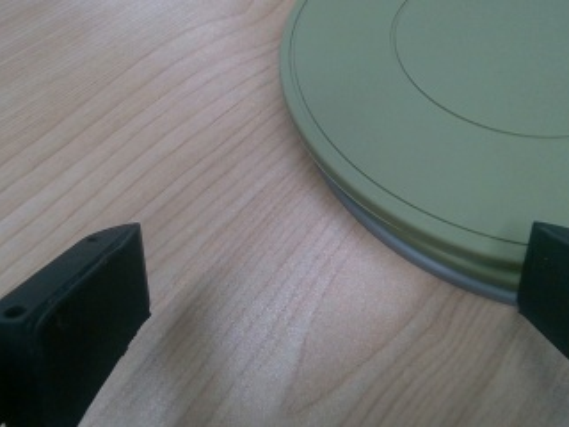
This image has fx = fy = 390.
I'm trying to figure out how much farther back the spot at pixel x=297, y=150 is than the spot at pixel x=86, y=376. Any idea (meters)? 0.068 m
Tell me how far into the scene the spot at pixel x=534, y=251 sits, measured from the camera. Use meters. 0.083 m
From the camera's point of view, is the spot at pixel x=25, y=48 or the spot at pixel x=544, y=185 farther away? The spot at pixel x=25, y=48
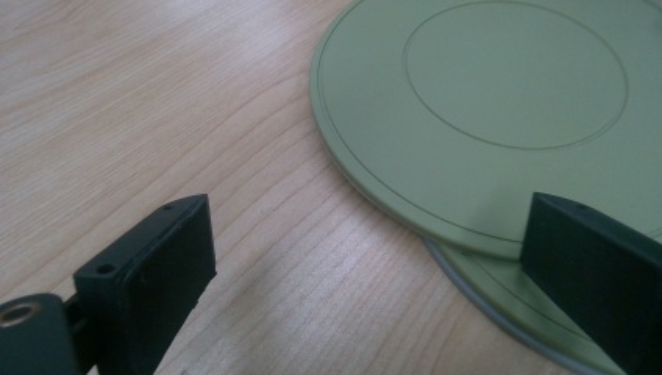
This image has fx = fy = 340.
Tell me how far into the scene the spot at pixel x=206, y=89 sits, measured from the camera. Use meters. 0.159 m
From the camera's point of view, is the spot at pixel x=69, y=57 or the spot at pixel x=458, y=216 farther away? The spot at pixel x=69, y=57
